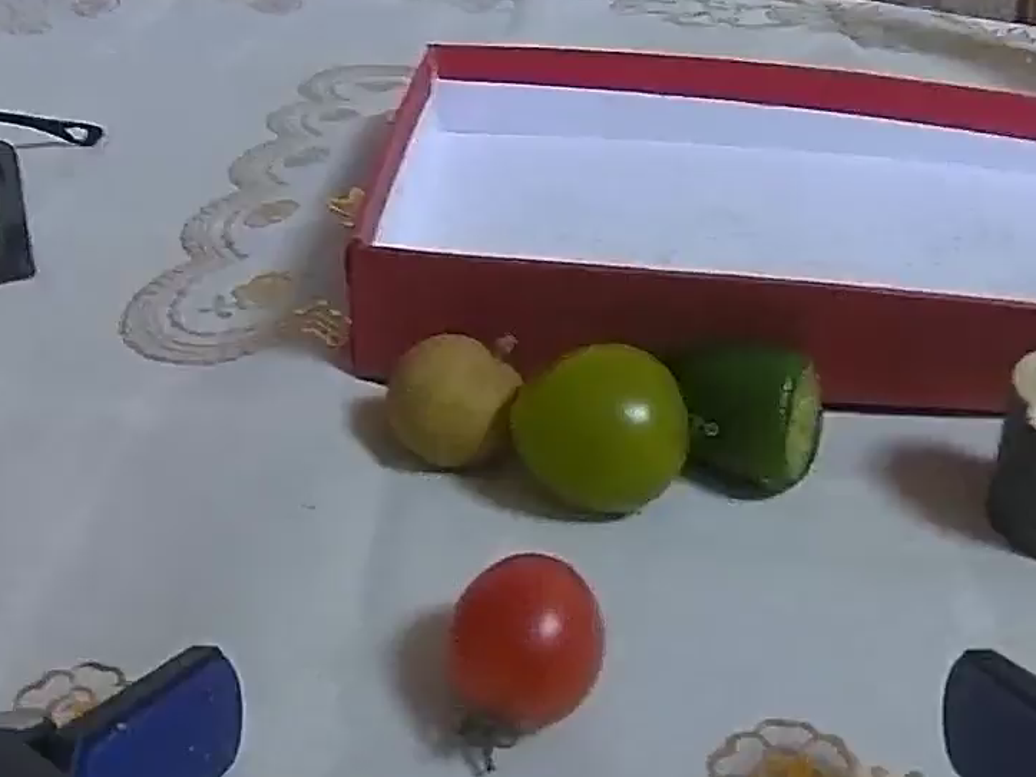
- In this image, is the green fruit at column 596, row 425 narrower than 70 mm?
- Yes
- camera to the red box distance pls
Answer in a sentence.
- The z-distance from the camera to the red box is 356 mm.
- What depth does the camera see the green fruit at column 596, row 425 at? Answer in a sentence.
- The z-distance from the camera to the green fruit at column 596, row 425 is 207 mm.
